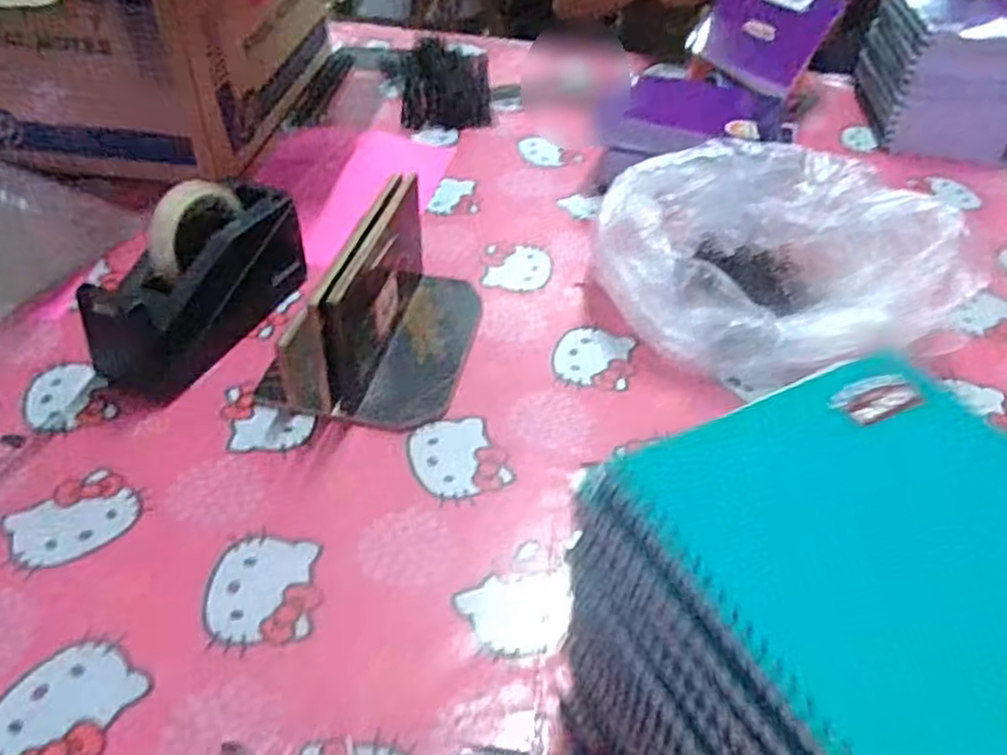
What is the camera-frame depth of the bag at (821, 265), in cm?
68.7
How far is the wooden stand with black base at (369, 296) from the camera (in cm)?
63.2
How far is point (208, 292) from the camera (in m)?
0.610
